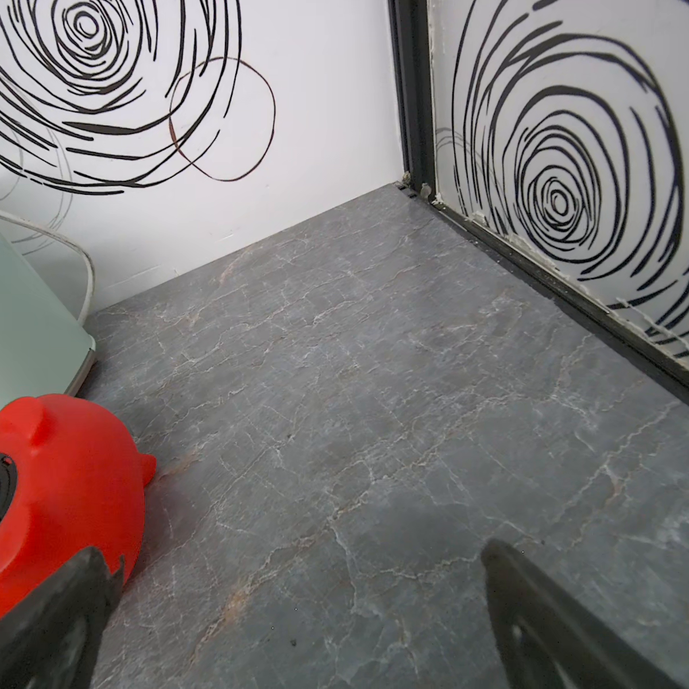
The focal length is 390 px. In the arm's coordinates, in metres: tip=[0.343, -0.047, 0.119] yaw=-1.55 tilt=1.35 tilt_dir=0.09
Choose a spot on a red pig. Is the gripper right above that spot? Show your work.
Red pig: pixel (11, 523)
Spot straight below the gripper: (374, 679)
Error right in the image ~ -0.129 m
Error up in the image ~ 0.037 m
Image right, in the arm's axes = (cos(yaw), sin(yaw)) = (cos(-1.55), sin(-1.55)) = (0.021, -1.000)
Image up, in the arm's axes = (-sin(yaw), cos(yaw)) = (1.000, 0.021)
Move = error right * image right + error up * image up = -0.129 * (0.021, -1.000) + 0.037 * (1.000, 0.021) = (0.034, 0.130) m
Target = tip + move = (0.343, -0.047) + (0.034, 0.130) = (0.377, 0.083) m
Distance to move = sqrt(0.034**2 + 0.130**2) = 0.134 m
Lined up (within 0.02 m)? 0.134 >= 0.02, so no
